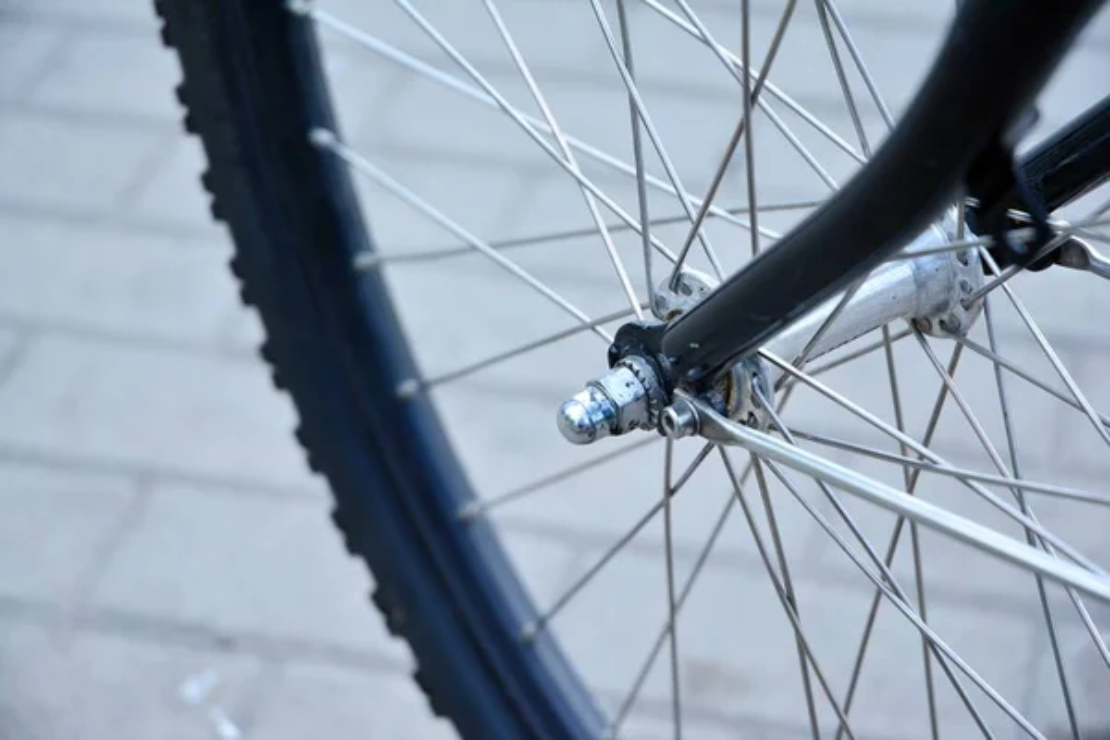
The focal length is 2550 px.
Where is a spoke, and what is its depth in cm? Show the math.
Location: (548, 237)
Endpoints: (356, 263), (818, 200)
Size in pixels = √((818 − 356)² + (263 − 200)²) = 466 px
Physical size ≈ 11.0 cm
Depth = focal length × physical size / size in pixels = 2550 × 11.0 / 466 = 60.2 cm
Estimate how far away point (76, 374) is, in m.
0.759
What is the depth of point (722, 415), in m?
0.479
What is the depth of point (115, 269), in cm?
79.4
